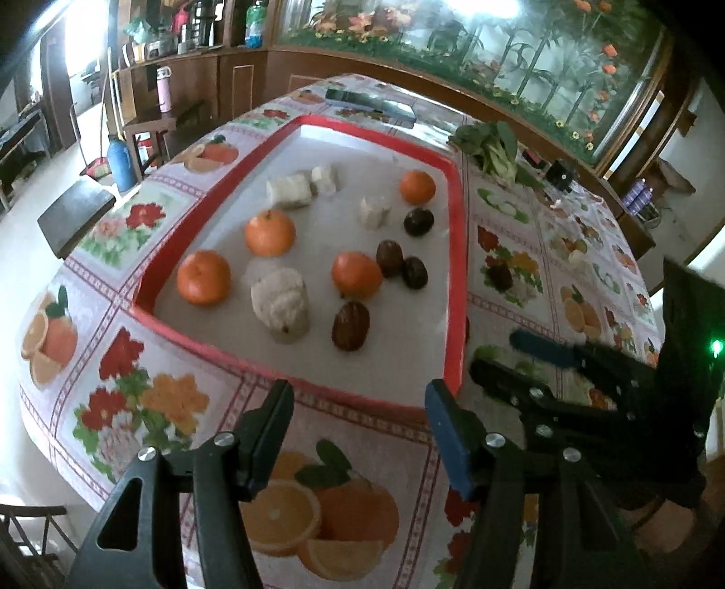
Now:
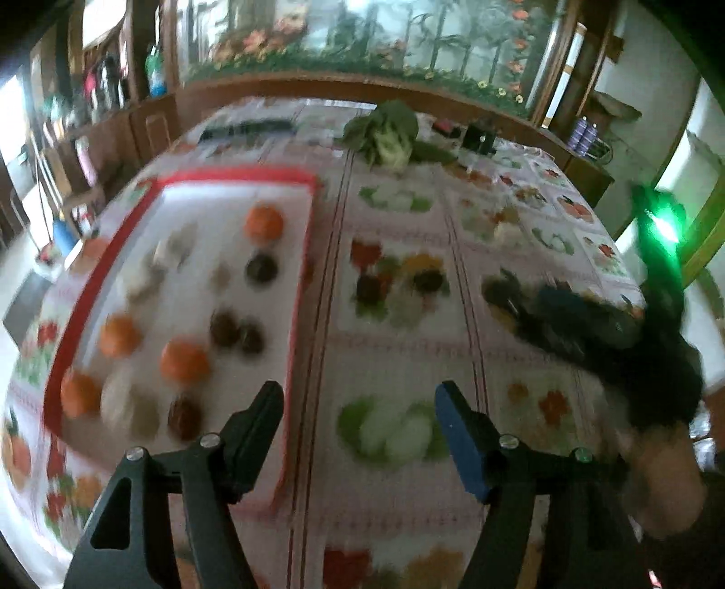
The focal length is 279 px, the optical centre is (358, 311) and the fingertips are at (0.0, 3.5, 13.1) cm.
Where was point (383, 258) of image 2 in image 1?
[499, 247]
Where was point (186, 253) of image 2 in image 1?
[340, 186]
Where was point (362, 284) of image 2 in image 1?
[488, 262]
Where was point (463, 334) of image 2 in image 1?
[550, 324]
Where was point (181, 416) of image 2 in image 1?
[359, 322]
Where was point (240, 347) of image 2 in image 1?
[402, 278]
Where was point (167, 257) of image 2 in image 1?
[326, 182]
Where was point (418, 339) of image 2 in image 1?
[523, 317]
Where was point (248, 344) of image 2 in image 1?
[416, 277]
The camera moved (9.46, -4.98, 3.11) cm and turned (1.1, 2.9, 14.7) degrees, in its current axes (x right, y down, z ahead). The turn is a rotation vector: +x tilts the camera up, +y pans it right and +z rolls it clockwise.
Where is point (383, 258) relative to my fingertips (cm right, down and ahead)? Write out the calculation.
In image 1: (499, 247)
Lens distortion: too large to triangulate
Depth ≈ 24.2 cm
Right of the camera = (x − centre x) × depth ÷ focal length = (383 − 358) × 24.2 ÷ 279 = 2.2 cm
Down from the camera = (y − centre y) × depth ÷ focal length = (258 − 311) × 24.2 ÷ 279 = -4.6 cm
From the fingertips = (right, down, depth) − fingertips = (2.2, -4.6, 24.2) − (0.0, 3.5, 13.1) = (2.2, -8.1, 11.1) cm
Would the fingertips close on that exact spot? no
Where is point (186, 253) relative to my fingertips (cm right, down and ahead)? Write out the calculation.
In image 1: (340, 186)
Lens distortion: too large to triangulate
Depth ≈ 21.5 cm
Right of the camera ≈ -15.6 cm
Down from the camera ≈ -5.3 cm
From the fingertips = (right, down, depth) − fingertips = (-15.6, -5.3, 21.5) − (0.0, 3.5, 13.1) = (-15.6, -8.8, 8.4) cm
Would the fingertips close on that exact spot? no
